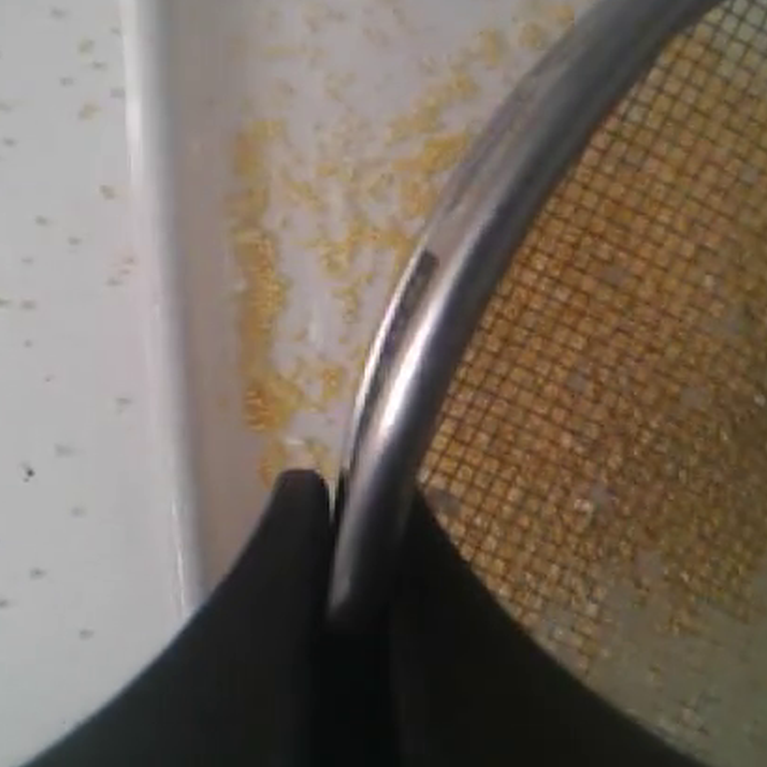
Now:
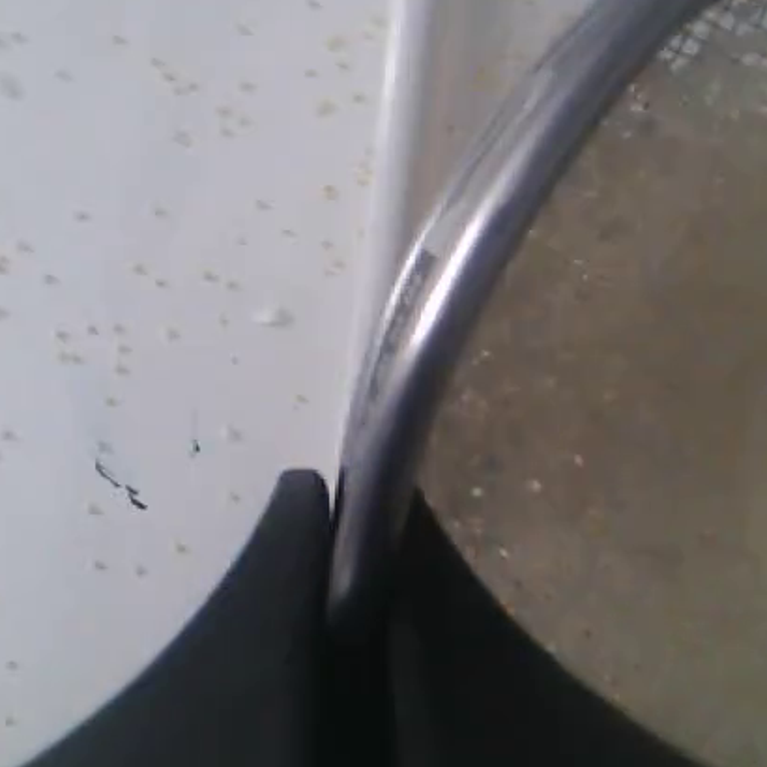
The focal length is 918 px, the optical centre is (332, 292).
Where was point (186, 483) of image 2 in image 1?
[27, 510]
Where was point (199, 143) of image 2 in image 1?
out of view
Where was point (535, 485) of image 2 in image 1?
hidden
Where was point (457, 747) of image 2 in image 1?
on the gripper
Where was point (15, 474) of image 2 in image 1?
out of view
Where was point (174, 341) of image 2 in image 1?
out of view
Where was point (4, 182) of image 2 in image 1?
out of view
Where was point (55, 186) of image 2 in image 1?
out of view
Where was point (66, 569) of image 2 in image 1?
out of view
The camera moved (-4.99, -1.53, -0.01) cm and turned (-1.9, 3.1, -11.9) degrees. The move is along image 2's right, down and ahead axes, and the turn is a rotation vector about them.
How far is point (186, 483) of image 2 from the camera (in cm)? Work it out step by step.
Match in image 1: (27, 510)
Lens distortion: small
Corrected for the turn = (27, 510) rotated by (1.9, -3.1, 11.9) degrees = (-63, 409)
Shift in x = -63 - 186 = -249 px
Pixels from centre = -63 - 332 = -395 px
Depth = (focal length · move right - pixels from centre · move ahead) / shift = (918 · (-4.99) - (-395) · (-0.01)) / (-249) = (-4580.82 - 3.95) / (-249) = -4584.77 / (-249) = 18.4 cm
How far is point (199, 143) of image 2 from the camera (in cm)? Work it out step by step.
Match in image 1: out of view, so can't triangulate
Depth ≈ 17.8 cm
